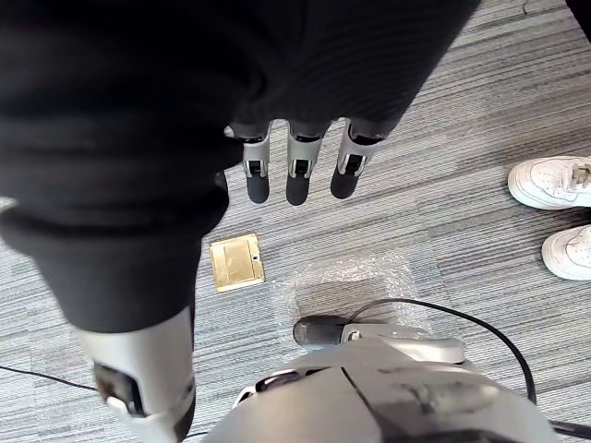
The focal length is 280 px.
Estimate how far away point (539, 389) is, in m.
0.513
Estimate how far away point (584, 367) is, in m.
0.504
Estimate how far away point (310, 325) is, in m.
0.548
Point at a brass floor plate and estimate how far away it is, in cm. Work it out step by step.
Position in the image: (236, 262)
Endpoints: (231, 238), (241, 286)
Size in the image = √((241 - 231)² + (286 - 238)²) = 49 px
Actual size ≈ 10.8 cm
Depth = focal length × actual size / size in the image = 280 × 10.8 / 49 = 61.7 cm
